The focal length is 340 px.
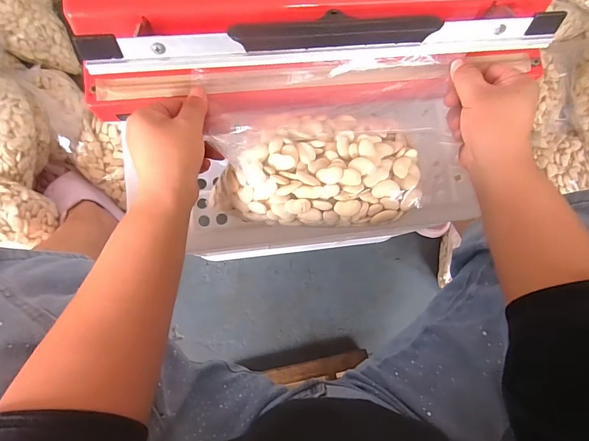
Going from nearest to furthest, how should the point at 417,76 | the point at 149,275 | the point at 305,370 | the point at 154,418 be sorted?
the point at 149,275, the point at 154,418, the point at 417,76, the point at 305,370

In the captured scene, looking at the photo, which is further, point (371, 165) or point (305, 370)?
point (305, 370)

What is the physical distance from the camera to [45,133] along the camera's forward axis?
580 millimetres

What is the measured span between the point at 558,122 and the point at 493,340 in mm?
513

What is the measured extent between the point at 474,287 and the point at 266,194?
0.908 feet

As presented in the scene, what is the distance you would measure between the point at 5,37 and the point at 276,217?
2.116ft

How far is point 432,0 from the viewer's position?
12.07 inches

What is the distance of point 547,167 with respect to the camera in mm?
627

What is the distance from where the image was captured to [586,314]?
9.51 inches

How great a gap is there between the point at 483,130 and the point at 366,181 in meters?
0.104

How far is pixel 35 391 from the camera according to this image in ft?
0.679

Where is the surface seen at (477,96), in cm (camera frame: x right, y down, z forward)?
(15.5, -10.4, 28.9)

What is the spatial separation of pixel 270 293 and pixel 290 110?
42.6 centimetres

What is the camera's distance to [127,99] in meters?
0.303

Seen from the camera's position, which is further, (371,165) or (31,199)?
(31,199)

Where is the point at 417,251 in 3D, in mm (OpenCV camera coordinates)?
(246, 62, 687)

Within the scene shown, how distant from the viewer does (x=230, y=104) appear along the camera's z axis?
30.8 cm

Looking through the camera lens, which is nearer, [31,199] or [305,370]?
[31,199]

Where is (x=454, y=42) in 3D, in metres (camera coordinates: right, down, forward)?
(0.141, -0.157, 0.303)

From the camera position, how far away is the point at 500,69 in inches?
11.90

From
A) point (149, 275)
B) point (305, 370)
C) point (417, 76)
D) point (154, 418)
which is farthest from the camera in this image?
point (305, 370)

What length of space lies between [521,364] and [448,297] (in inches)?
6.38

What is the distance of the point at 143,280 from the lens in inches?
9.44
